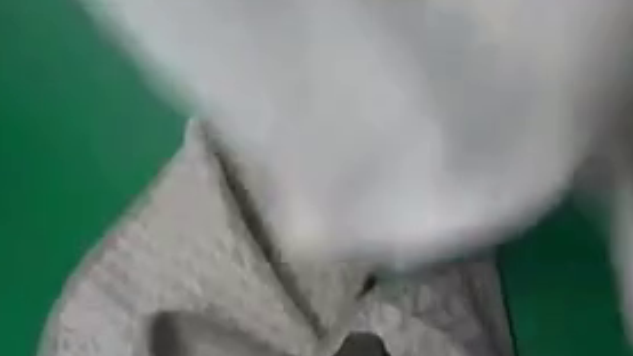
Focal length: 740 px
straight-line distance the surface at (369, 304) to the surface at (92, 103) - 152mm
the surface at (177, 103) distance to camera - 301mm
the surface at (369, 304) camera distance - 225mm
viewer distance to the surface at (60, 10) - 344mm
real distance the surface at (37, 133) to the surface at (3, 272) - 57mm
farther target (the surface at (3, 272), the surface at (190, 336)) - The surface at (3, 272)
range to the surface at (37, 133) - 320mm
